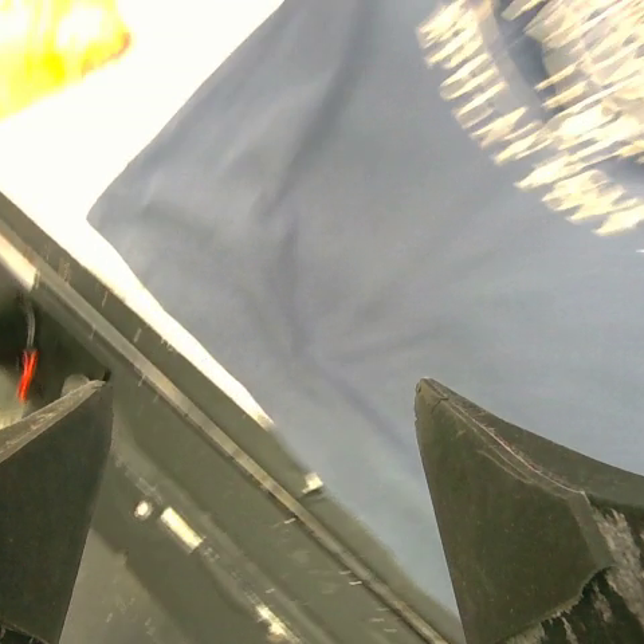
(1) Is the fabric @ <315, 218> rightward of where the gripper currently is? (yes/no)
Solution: yes
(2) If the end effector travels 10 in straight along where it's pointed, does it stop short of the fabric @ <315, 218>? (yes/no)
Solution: no
